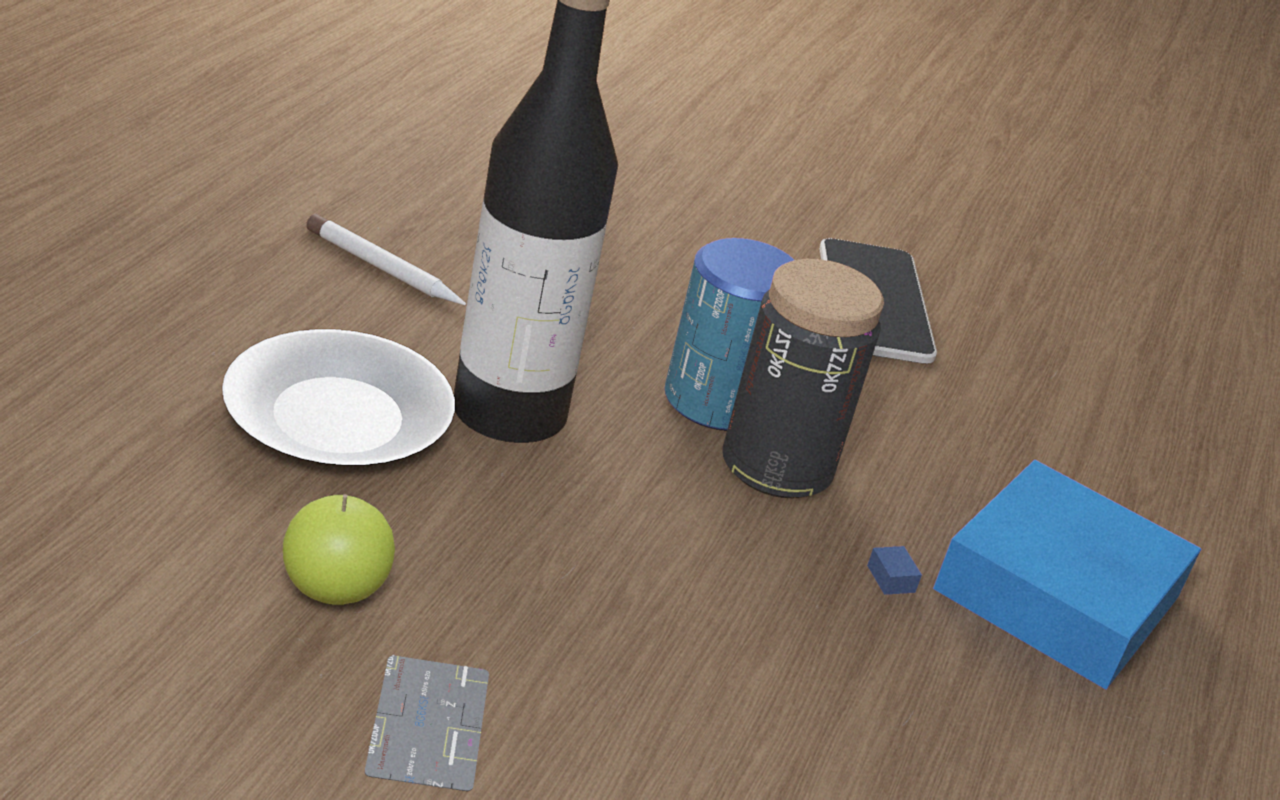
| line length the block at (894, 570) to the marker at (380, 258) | 44 cm. |
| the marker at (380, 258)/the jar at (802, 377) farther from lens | The marker. |
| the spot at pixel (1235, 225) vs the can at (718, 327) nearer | The can at (718, 327). |
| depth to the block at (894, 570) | 104 cm. |
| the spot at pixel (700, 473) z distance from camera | 110 cm. |
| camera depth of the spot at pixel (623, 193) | 140 cm. |
